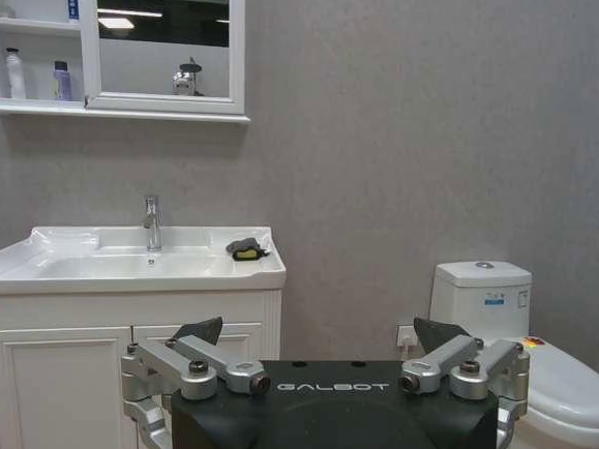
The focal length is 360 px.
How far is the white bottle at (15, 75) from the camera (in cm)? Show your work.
Physical span ~ 14.5 cm
Edges: (12, 48), (19, 98)
Apparent span = sqrt((19 - 12)**2 + (98 - 48)**2) = 50 px
Distance = focal length * physical span / apparent span = 360 * 14.5 / 50 = 104.4 cm
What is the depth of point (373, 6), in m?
1.233
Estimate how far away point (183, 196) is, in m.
1.252
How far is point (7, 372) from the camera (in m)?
0.874
